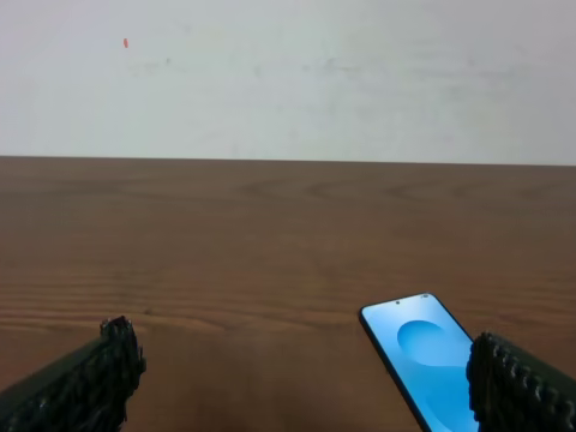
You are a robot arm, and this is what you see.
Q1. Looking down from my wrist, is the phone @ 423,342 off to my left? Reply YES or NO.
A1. NO.

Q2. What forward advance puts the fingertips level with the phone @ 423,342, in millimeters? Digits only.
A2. 160

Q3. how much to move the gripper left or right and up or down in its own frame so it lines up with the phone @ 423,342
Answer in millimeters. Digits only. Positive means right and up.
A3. [94, -152]

